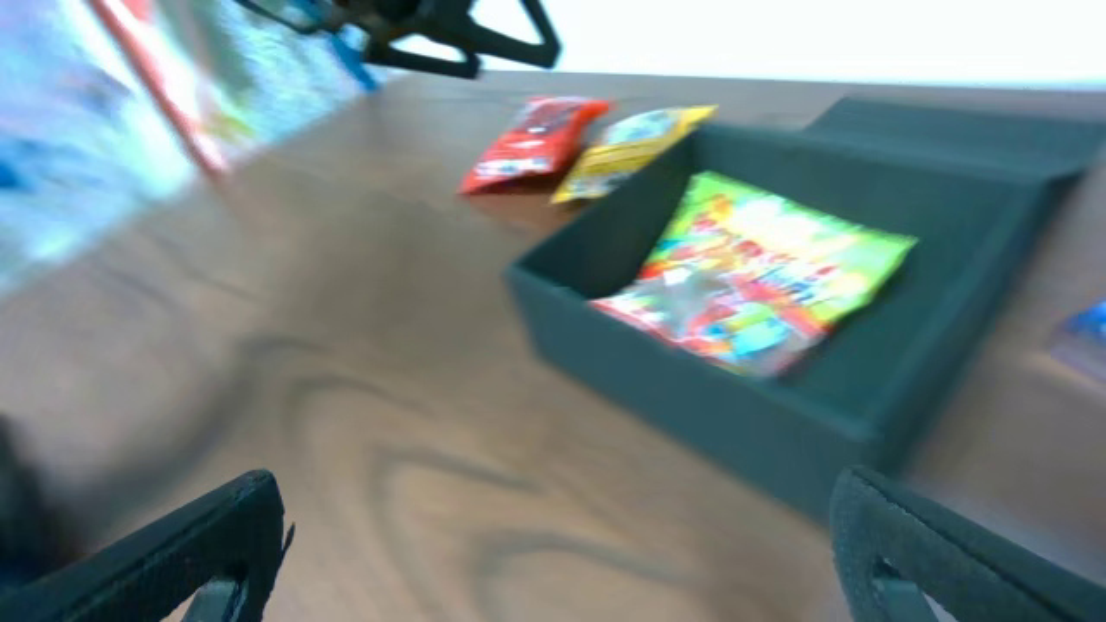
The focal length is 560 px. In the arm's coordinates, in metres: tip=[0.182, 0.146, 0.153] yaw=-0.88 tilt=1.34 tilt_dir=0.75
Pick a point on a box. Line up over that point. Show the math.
Box: at (954, 178)
Going straight down, the gripper lands: below the image
Gap right in the image ≈ 0.190 m
Gap up in the image ≈ 0.213 m
Image right, in the arm's axes = (cos(yaw), sin(yaw)) = (cos(-0.88), sin(-0.88)) = (0.637, -0.771)
Image up, in the arm's axes = (-sin(yaw), cos(yaw)) = (0.771, 0.637)
Move = gap right × image right + gap up × image up = 0.190 × (0.637, -0.771) + 0.213 × (0.771, 0.637) = (0.285, -0.011) m
New position = tip + move = (0.182, 0.146) + (0.285, -0.011) = (0.467, 0.135) m
Distance to move = √(0.285² + (-0.011)²) = 0.285 m
Lined up to begin with (within 0.02 m)? 0.285 ≥ 0.02, so no
